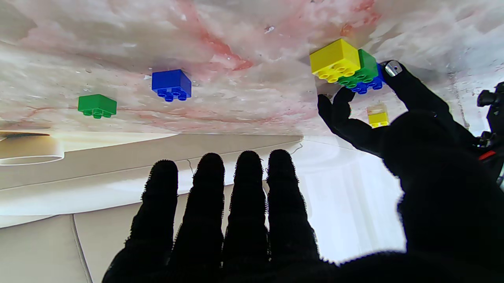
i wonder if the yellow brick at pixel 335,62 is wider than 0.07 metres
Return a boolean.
false

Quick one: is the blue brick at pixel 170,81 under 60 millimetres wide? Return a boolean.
true

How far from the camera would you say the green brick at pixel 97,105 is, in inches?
approx. 10.7 inches

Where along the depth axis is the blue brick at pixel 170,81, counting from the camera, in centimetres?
approx. 22.0 centimetres

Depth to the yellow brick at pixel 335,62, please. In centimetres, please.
approx. 18.8 centimetres

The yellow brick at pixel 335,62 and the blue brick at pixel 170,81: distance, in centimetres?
approx. 15.8 centimetres

